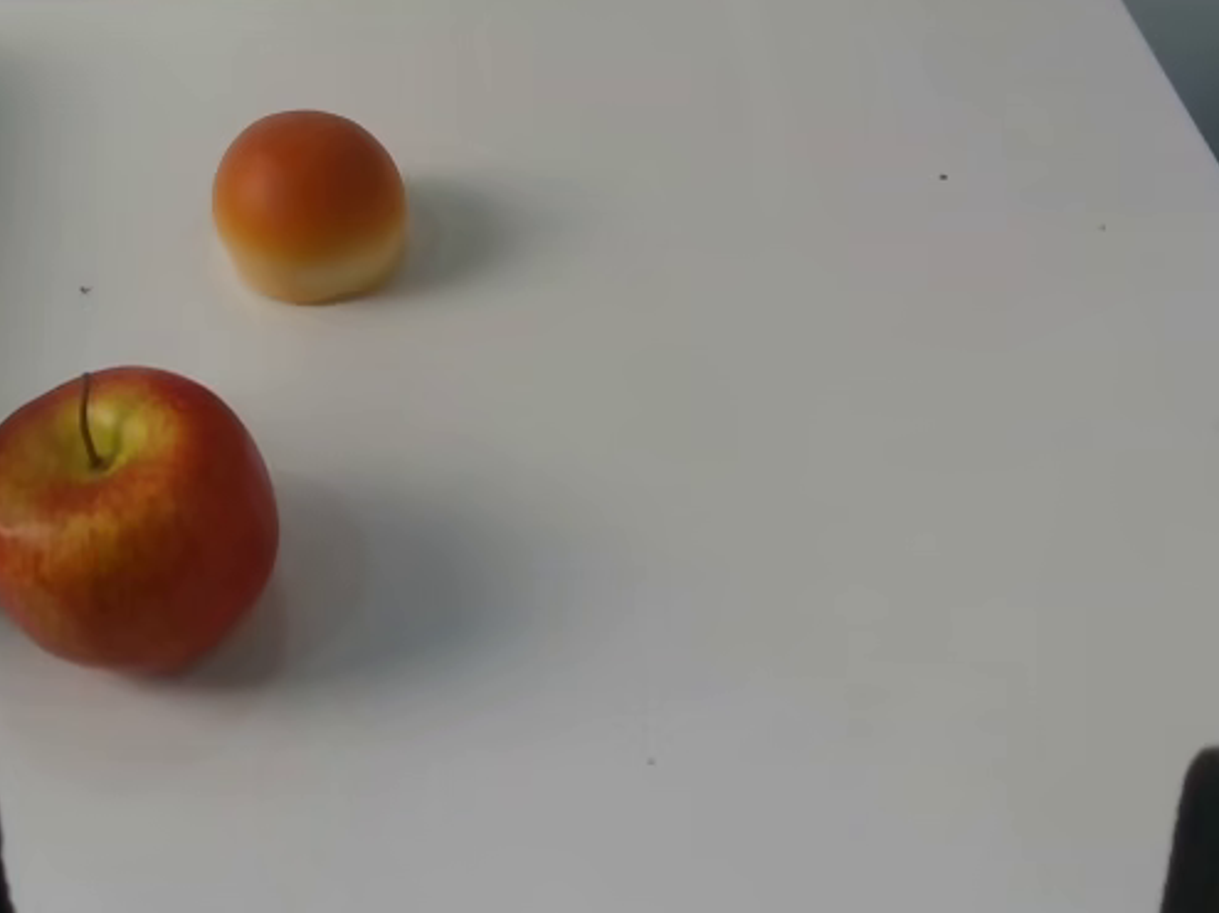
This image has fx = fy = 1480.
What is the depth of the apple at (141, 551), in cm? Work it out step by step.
Actual size: about 8.3 cm
Opposite edges: (52, 390), (201, 658)
Apparent size = sqrt((201 - 52)^2 + (658 - 390)^2) = 307 px
Depth = focal length * actual size / apparent size = 1480 * 8.3 / 307 = 40.0 cm
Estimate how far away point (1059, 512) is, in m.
0.456
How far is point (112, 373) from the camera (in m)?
0.411
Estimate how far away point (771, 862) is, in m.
0.384
